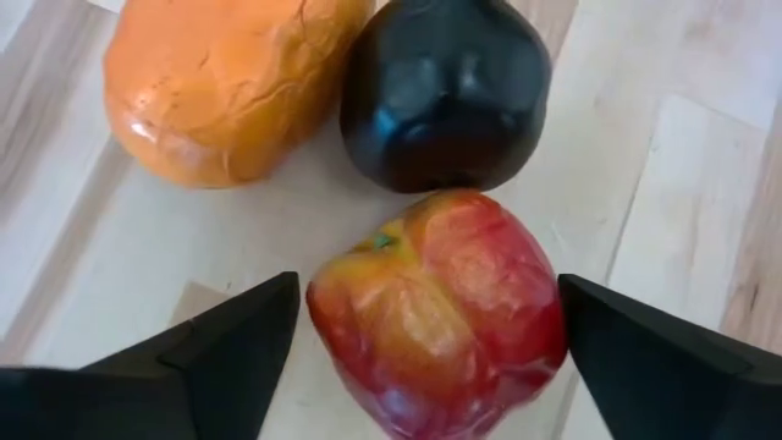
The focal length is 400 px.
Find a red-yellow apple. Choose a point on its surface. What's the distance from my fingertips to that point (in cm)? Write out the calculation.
Where the fingertips would meet: at (431, 287), depth ≈ 10.9 cm
Red-yellow apple: at (441, 311), depth ≈ 8.6 cm
Forward = object depth - fingertip depth = 8.6 - 10.9 = -2.3 cm
Right of the fingertips ≈ 0.0 cm
Down from the fingertips ≈ 0.1 cm
Straight-line distance = sqrt(forward^2 + right^2 + down^2) = sqrt((-2.3)^2 + 0.0^2 + 0.1^2) = 2.3 cm
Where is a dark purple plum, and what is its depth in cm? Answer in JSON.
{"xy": [446, 91], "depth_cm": 9.3}
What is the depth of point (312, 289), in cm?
9.7
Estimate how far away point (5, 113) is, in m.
0.13
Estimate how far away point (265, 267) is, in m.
0.13
